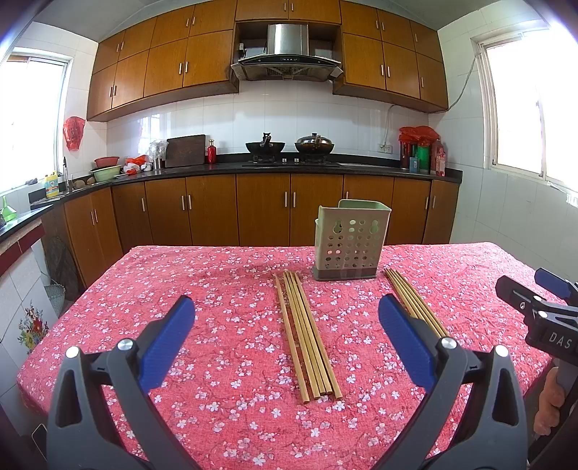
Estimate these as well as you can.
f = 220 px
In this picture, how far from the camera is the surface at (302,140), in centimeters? 163.7 cm
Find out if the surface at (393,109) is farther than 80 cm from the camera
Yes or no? yes
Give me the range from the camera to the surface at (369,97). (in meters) 1.745 m
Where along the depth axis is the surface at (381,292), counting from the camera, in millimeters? 367 mm
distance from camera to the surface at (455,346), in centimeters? 6.0 cm
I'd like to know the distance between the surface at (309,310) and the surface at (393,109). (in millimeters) 2333 mm
